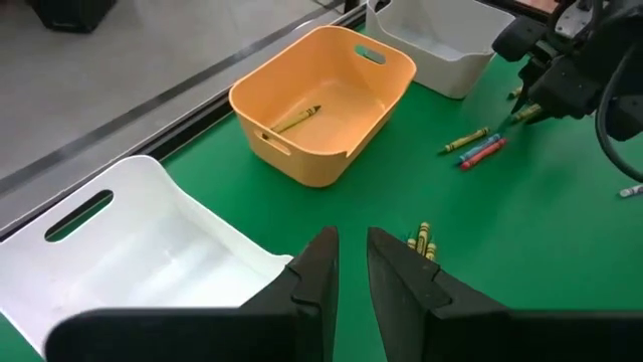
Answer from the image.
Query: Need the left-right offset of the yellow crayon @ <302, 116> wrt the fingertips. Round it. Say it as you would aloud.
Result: Four centimetres to the left.
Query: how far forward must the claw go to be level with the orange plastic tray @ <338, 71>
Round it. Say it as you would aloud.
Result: Thirty-nine centimetres.
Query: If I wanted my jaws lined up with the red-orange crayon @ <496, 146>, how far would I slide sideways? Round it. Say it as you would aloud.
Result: Twenty-one centimetres to the right.
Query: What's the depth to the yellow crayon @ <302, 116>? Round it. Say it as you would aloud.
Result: Forty-three centimetres.
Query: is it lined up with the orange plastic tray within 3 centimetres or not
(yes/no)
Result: No.
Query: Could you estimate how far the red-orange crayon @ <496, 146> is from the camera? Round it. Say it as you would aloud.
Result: Forty-two centimetres.
